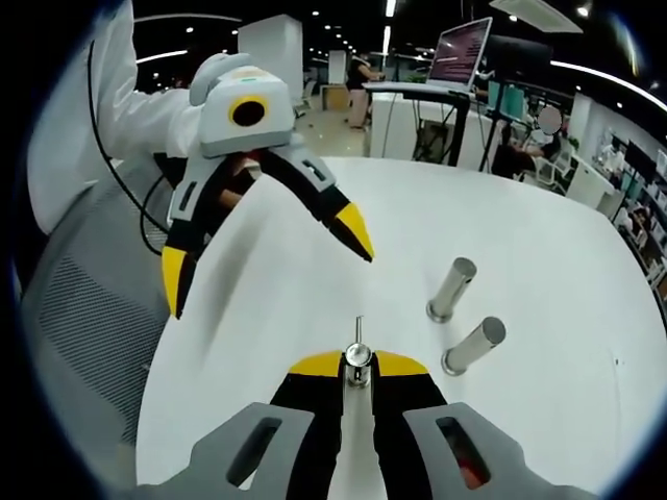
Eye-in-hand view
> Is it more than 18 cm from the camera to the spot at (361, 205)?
yes
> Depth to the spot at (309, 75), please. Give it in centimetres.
It's 385.4 cm away.
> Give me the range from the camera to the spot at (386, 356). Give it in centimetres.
Approximately 10.4 cm.
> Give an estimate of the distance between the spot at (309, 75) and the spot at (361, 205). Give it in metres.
Roughly 5.513 m in a straight line.
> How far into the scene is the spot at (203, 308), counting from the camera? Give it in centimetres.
About 19.0 cm.
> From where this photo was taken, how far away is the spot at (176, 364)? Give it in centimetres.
Roughly 14.5 cm.
